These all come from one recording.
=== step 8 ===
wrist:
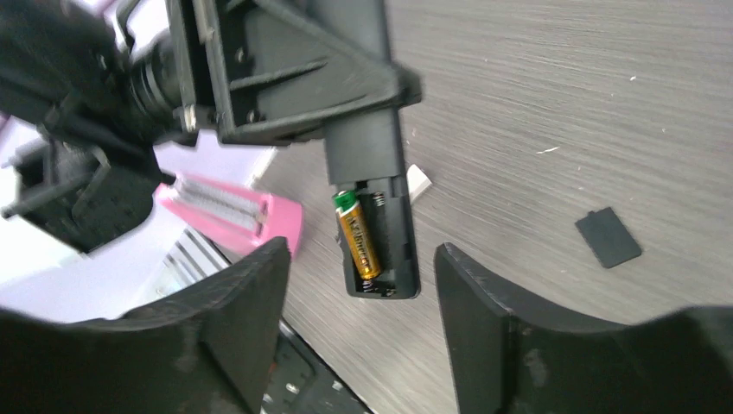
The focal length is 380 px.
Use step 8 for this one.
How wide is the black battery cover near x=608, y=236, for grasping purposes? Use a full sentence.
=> The real width of the black battery cover near x=608, y=236 is roughly 1.6 in.
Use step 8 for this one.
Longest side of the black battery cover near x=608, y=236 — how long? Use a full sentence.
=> The longest measurement of the black battery cover near x=608, y=236 is around 2.4 in.
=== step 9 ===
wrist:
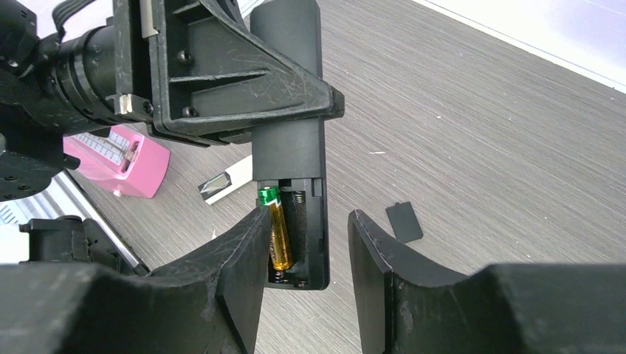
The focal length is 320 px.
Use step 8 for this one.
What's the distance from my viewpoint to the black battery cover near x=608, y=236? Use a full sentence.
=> The black battery cover near x=608, y=236 is at a depth of 15.0 in.
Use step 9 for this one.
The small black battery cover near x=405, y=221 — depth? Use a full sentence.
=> The estimated depth of the small black battery cover near x=405, y=221 from the camera is 18.4 in.
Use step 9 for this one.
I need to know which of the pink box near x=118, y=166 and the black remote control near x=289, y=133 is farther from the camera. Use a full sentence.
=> Ranking the pink box near x=118, y=166 and the black remote control near x=289, y=133 by depth, the farther comes out as the pink box.
